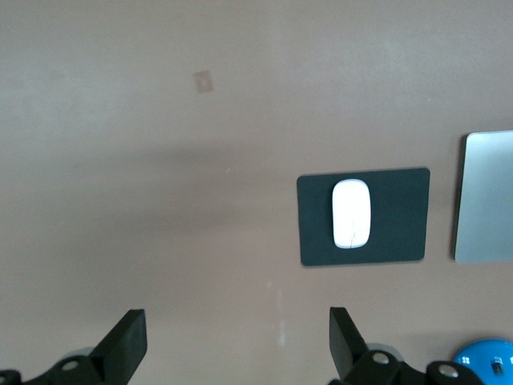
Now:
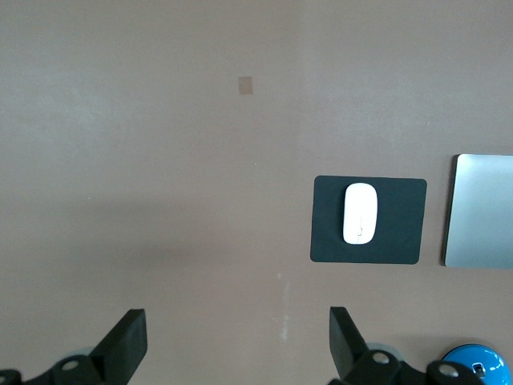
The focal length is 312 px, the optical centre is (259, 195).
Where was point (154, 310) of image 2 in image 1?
[147, 325]
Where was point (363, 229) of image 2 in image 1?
[356, 233]
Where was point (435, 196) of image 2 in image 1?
[441, 185]
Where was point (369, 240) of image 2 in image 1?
[365, 241]
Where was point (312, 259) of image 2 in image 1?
[303, 265]
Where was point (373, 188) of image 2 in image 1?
[364, 183]
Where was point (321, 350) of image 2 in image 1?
[323, 353]
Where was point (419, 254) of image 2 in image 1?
[424, 250]
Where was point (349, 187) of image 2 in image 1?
[336, 186]
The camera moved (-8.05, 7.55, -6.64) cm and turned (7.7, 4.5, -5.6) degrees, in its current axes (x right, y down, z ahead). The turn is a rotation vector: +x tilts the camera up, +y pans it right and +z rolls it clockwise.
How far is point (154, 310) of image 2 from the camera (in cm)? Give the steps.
In image 1: (147, 325)
Lens distortion: small
Corrected for the turn = (147, 325) rotated by (-7.7, -4.5, 5.6) degrees = (94, 369)
Parallax in x = 94 − 154 = -60 px
Pixels from centre = 94 − 259 = -165 px
Depth = (focal length × move right − pixels from centre × move ahead) ÷ parallax = (312 × (-8.05) − (-165) × (-6.64)) ÷ (-60) = (-2511.6 − 1095.6) ÷ (-60) = -3607.2 ÷ (-60) = 60.1 cm
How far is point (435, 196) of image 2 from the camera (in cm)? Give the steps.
In image 1: (441, 185)
Lens distortion: small
Corrected for the turn = (441, 185) rotated by (-7.7, -4.5, 5.6) degrees = (409, 243)
Parallax in y = 243 − 196 = 47 px
Pixels from centre = 243 − 195 = 48 px
Depth = (focal length × move down − pixels from centre × move ahead) ÷ parallax = (312 × 7.55 − 48 × (-6.64)) ÷ 47 = (2355.6 − (-318.72)) ÷ 47 = 2674.32 ÷ 47 = 56.9 cm
